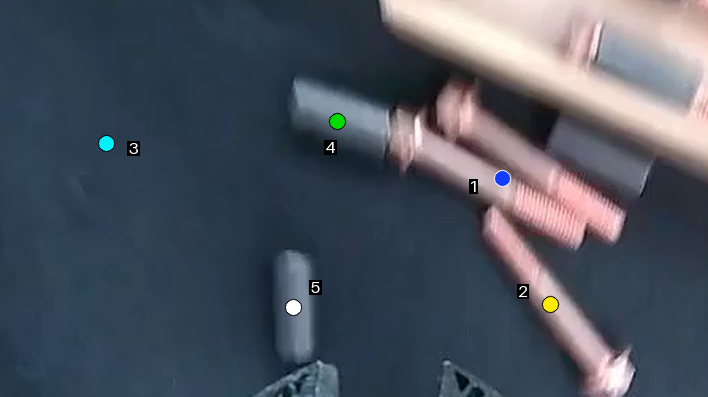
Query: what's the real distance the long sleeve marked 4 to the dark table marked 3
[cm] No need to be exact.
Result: Roughly 9 centimeters.
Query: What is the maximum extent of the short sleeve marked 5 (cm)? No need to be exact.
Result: 4 centimeters.
